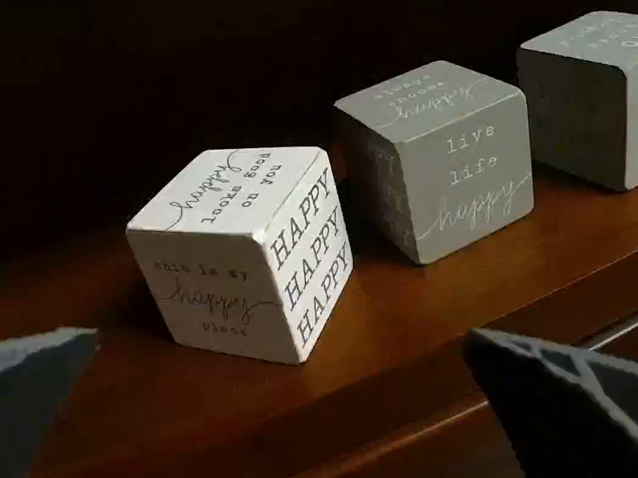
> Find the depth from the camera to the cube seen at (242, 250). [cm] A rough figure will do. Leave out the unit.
25
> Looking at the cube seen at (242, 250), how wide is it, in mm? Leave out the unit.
111
